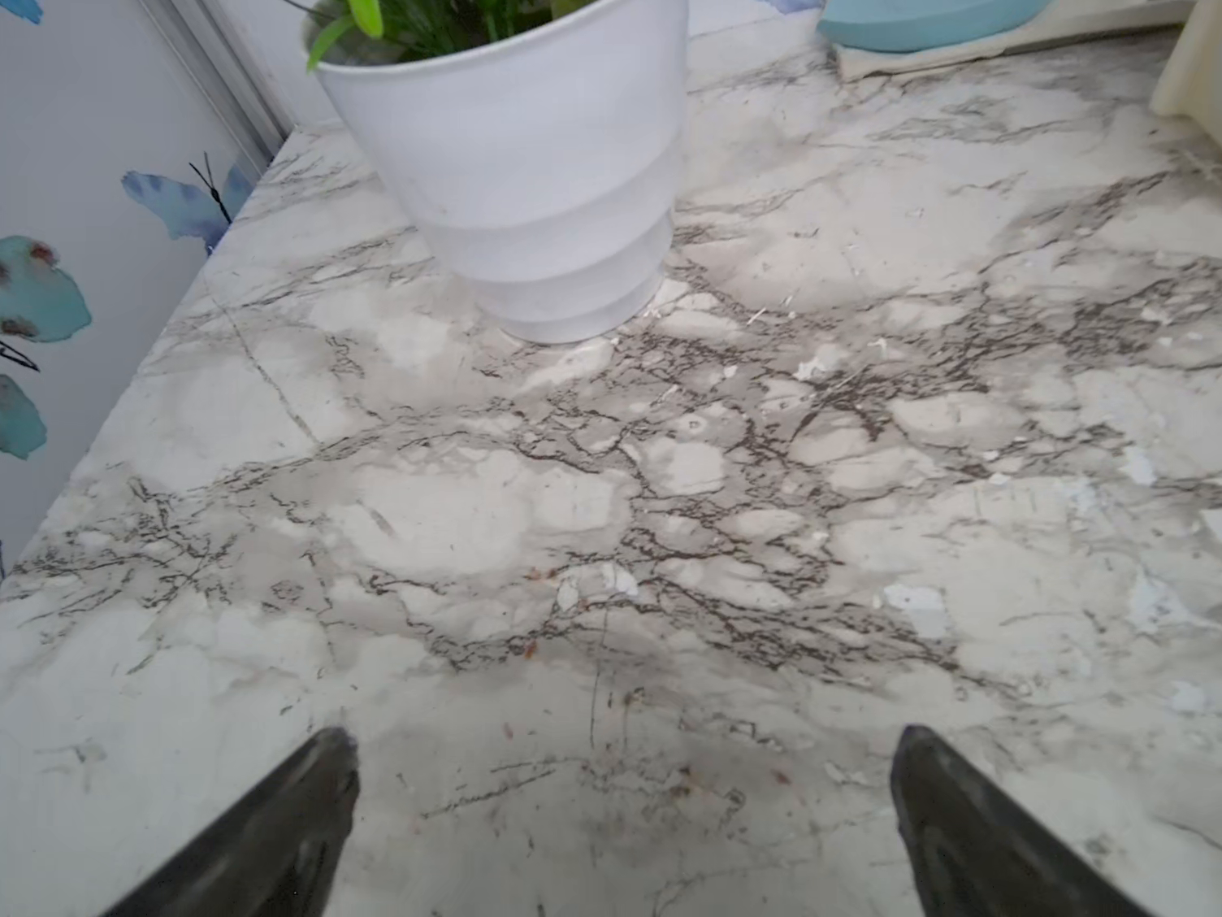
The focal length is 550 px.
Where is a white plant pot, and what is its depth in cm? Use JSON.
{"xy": [526, 178], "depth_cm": 16.8}
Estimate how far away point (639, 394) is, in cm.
21.8
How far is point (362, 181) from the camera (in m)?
0.369
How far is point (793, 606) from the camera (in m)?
0.162
